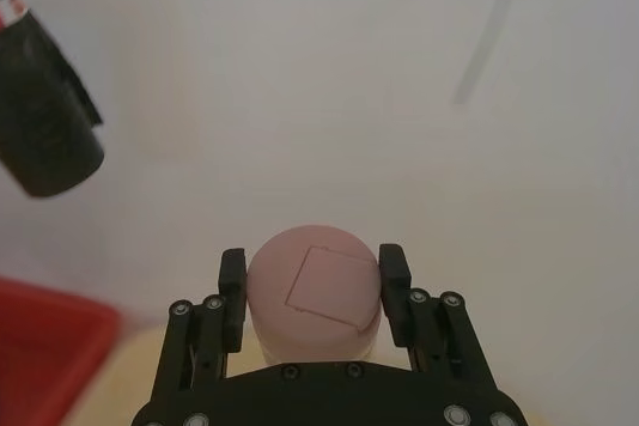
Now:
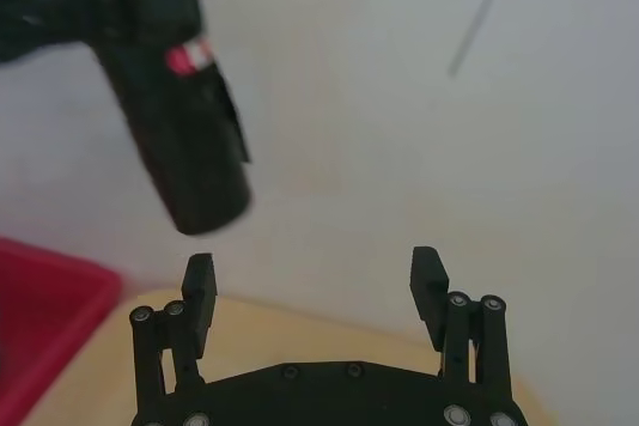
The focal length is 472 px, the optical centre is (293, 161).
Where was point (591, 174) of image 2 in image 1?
[599, 200]
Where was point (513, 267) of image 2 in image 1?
[522, 293]
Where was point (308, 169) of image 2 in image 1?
[311, 200]
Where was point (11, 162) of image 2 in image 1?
[3, 197]
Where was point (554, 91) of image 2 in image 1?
[560, 119]
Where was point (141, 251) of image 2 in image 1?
[140, 286]
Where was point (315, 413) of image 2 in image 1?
on the gripper
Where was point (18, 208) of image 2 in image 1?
[11, 245]
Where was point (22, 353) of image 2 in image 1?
[18, 398]
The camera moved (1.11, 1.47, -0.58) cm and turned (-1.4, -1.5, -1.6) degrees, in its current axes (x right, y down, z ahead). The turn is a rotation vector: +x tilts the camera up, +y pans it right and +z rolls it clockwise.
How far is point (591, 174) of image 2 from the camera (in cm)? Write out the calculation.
Match in image 1: (599, 200)
Lens distortion: small
Corrected for the turn = (599, 200) rotated by (1.4, 1.5, 1.6) degrees = (615, 198)
Disparity in x = 615 - 591 = 24 px
Pixels from centre = 615 - 293 = 322 px
Depth = (focal length × move right - pixels from centre × move ahead) / disparity = (472 × 1.11 - 322 × (-0.58)) / 24 = (523.92 - (-186.76)) / 24 = 710.68 / 24 = 29.6 cm
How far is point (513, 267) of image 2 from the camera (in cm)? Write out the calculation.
Match in image 1: (522, 293)
Lens distortion: small
Corrected for the turn = (522, 293) rotated by (1.4, 1.5, 1.6) degrees = (532, 289)
Disparity in y = 289 - 267 = 22 px
Pixels from centre = 289 - 161 = 128 px
Depth = (focal length × move down - pixels from centre × move ahead) / disparity = (472 × 1.47 - 128 × (-0.58)) / 22 = (693.84 - (-74.24)) / 22 = 768.08 / 22 = 34.9 cm
